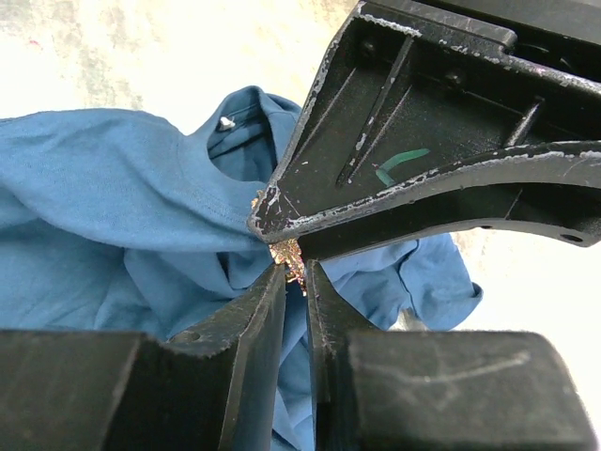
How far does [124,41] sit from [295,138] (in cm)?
25.9

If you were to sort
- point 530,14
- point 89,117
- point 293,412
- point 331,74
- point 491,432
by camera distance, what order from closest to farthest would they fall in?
point 491,432 → point 530,14 → point 331,74 → point 89,117 → point 293,412

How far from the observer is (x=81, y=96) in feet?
0.926

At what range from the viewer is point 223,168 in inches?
12.58

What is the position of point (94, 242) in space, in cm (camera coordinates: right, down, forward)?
(-15.8, 1.4, 27.2)

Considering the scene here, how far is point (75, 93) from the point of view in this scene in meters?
0.281

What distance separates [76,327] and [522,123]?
0.949 feet

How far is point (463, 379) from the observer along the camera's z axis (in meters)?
0.031

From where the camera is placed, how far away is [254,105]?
320 millimetres

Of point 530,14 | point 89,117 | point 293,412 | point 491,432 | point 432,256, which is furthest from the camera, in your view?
point 432,256

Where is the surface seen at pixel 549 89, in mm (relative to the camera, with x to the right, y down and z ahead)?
(60, -33, 91)

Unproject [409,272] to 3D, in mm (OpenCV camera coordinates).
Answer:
(107, 51, 387)

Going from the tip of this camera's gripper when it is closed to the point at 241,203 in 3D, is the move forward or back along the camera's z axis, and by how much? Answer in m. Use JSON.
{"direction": "forward", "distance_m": 0.051}

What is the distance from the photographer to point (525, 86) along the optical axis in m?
0.095

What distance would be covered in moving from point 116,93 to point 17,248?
13.7 centimetres

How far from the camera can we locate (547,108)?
0.314ft

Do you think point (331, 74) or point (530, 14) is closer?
point (530, 14)

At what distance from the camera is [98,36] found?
0.960 feet

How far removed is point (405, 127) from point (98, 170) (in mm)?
156

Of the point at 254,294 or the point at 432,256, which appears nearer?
the point at 254,294

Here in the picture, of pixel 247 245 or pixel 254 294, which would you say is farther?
pixel 247 245

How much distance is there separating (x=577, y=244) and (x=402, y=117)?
0.303 feet

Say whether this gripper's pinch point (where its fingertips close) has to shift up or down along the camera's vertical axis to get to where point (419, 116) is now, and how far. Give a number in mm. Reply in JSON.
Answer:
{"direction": "up", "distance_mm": 51}

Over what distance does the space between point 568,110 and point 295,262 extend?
0.104 meters

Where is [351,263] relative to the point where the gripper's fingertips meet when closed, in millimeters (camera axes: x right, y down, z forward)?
(44, 17, 174)

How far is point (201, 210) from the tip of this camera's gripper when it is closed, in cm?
6.8

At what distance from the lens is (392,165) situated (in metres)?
0.114
